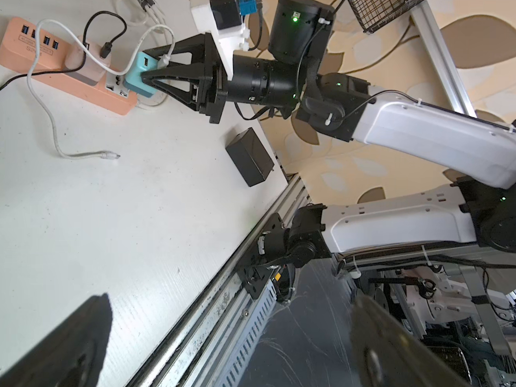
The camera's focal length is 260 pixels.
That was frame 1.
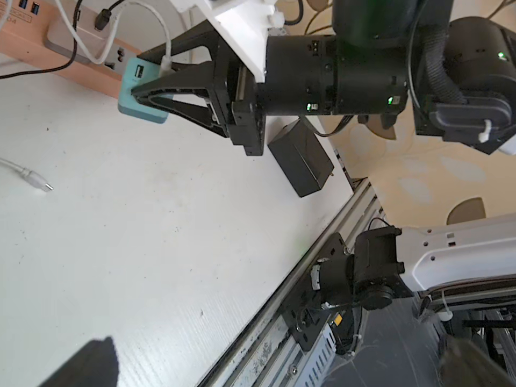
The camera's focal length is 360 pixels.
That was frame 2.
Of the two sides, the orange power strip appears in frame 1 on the left.
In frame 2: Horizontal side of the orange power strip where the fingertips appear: right
